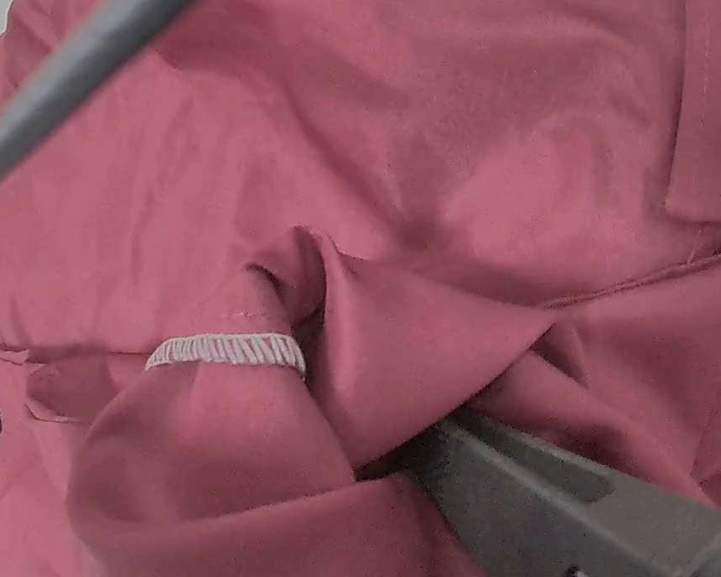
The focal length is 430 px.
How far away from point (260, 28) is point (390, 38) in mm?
37

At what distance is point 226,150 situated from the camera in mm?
144

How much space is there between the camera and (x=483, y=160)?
0.109 metres

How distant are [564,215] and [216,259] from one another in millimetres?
105

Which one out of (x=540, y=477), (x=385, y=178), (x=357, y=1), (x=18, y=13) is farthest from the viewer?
(x=18, y=13)

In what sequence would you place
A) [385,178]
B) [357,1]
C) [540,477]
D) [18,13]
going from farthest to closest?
[18,13], [385,178], [357,1], [540,477]

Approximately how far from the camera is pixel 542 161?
0.104 meters

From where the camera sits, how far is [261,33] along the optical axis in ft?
0.346

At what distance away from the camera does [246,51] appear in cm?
11.8

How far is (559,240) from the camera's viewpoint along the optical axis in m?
0.102

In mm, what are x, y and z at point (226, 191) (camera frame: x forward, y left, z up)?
(144, 46, 33)

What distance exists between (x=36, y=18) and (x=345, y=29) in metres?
0.191

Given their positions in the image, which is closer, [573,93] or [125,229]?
[573,93]

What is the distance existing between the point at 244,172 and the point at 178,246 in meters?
0.038

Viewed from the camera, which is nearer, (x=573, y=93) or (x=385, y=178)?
(x=573, y=93)

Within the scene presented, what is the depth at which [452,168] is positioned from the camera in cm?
11.2

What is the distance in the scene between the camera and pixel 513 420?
94mm

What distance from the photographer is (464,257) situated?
0.367 feet

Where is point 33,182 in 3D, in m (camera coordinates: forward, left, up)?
(0.178, 0.169, 0.051)

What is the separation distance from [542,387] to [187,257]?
4.64 inches

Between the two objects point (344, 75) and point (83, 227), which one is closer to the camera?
point (344, 75)

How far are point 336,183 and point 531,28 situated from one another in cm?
6.7

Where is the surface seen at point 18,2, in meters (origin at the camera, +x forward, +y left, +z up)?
(0.150, 0.177, 0.154)
